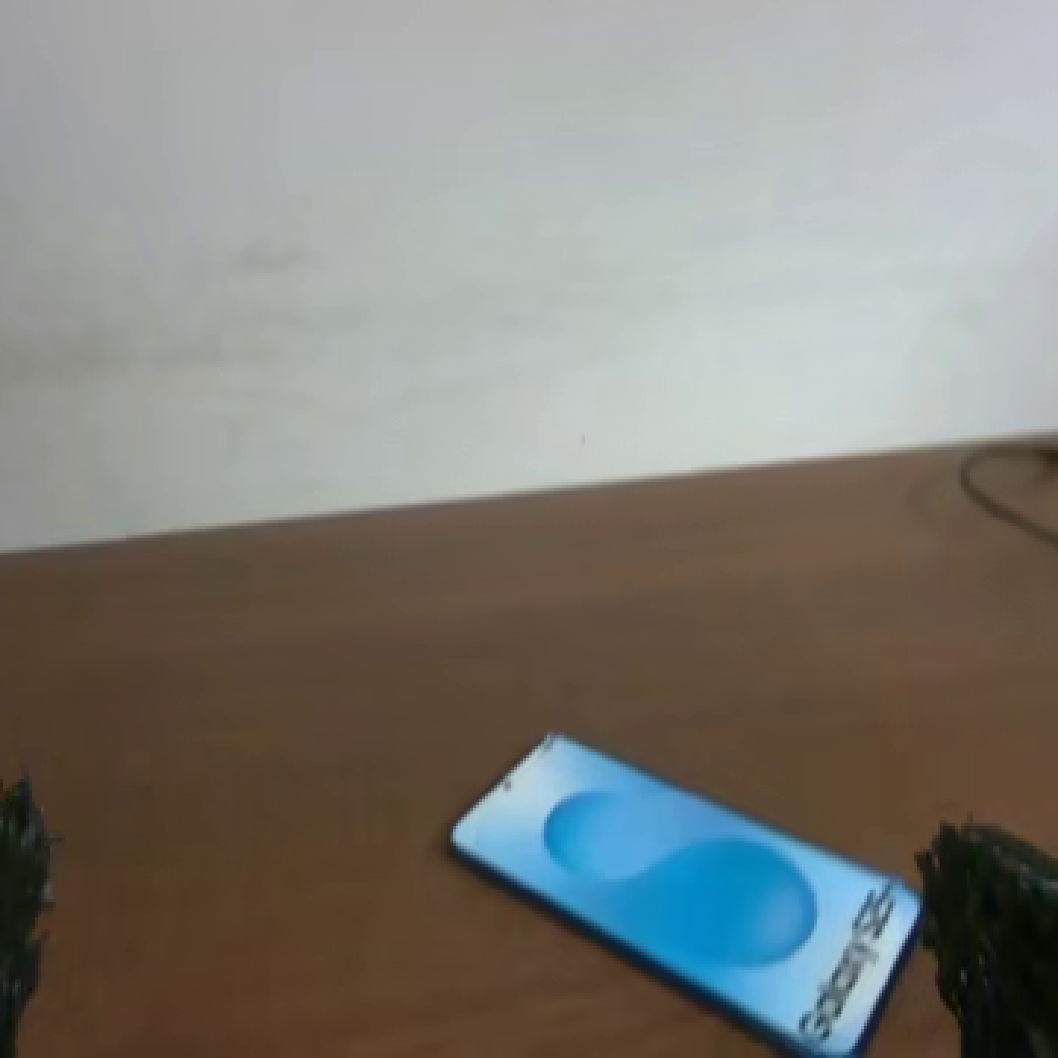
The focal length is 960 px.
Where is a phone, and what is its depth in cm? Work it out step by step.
Position in the image: (747, 912)
Edges: (483, 801), (890, 985)
Apparent size = √((890 − 483)² + (985 − 801)²) = 447 px
Real size ≈ 15.8 cm
Distance from the camera = focal length × real size ÷ apparent size = 960 × 15.8 ÷ 447 = 33.9 cm
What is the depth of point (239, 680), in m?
0.48
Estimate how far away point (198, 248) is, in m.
0.56
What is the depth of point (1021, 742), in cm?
40.0
